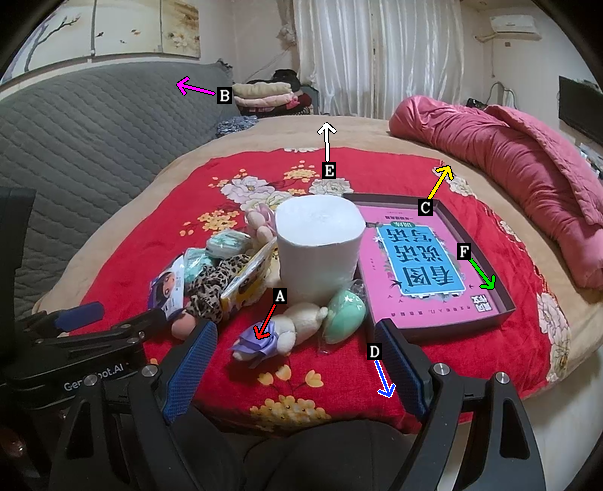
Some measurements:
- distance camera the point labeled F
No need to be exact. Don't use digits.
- twenty-seven centimetres
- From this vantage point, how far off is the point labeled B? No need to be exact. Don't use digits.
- eighty-seven centimetres
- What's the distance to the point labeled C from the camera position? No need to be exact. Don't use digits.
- seventy-one centimetres
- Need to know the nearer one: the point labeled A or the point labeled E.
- the point labeled A
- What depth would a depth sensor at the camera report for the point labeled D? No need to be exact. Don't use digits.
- twenty centimetres
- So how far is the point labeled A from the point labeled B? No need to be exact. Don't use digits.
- one hundred thirty-six centimetres
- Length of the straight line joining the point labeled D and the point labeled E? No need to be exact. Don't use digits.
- one hundred forty-four centimetres
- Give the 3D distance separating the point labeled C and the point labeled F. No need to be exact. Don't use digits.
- sixty-six centimetres
